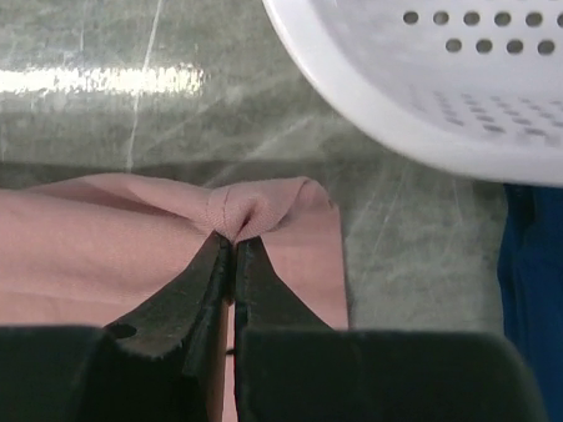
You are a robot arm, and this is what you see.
The point at (486, 257) sits deeper in the scene than the point at (547, 107), by forty-six millimetres.
The point at (288, 101) appears at a camera distance of two hundred thirteen millimetres.
In camera coordinates, the point at (440, 93) has a depth of one hundred ninety millimetres.
The Euclidean distance from the point at (288, 101) to the point at (486, 257) measures one hundred twelve millimetres.
The point at (5, 335) and the point at (14, 281) differ in depth, and the closer of them is the point at (5, 335).
